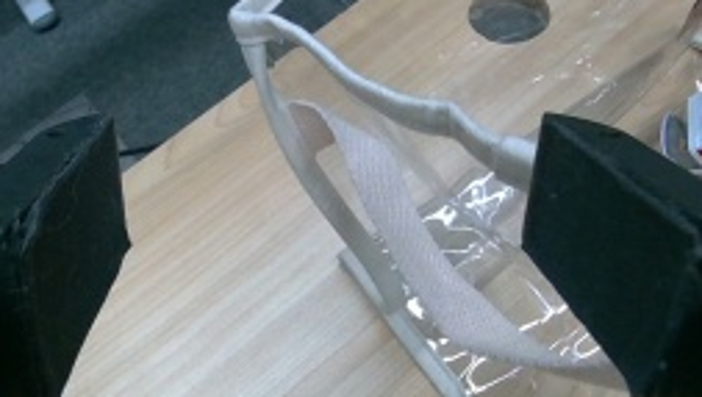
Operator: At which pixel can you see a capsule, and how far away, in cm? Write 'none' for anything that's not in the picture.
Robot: none
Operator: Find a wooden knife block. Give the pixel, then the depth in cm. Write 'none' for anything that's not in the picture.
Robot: none
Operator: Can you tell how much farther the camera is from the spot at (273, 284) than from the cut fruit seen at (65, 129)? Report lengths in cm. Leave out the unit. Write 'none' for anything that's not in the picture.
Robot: none
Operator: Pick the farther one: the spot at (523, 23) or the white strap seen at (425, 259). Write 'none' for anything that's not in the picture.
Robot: spot at (523, 23)
